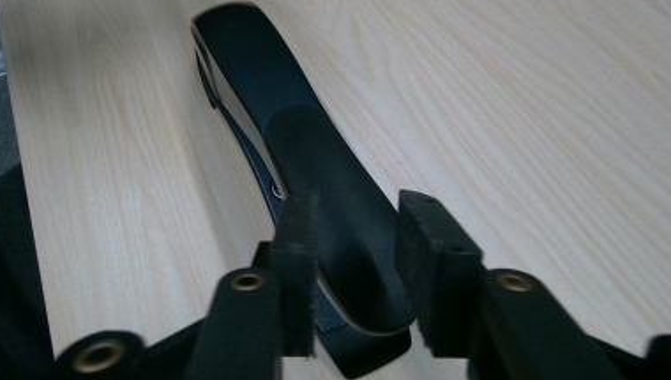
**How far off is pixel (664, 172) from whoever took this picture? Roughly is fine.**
251 millimetres

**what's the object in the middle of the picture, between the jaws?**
a stapler

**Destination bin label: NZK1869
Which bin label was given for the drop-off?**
NZK1869

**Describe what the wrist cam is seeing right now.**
A black stapler lies diagonally on a light wood-grain surface. Two dark gripper fingers come in from the bottom of the frame, on either side of its near end. A dark area is visible past the surface's edge on the left.

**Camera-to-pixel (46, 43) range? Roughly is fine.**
290 millimetres

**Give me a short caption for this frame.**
Gripper positioned over a black stapler

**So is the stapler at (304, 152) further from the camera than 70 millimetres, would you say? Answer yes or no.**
Yes

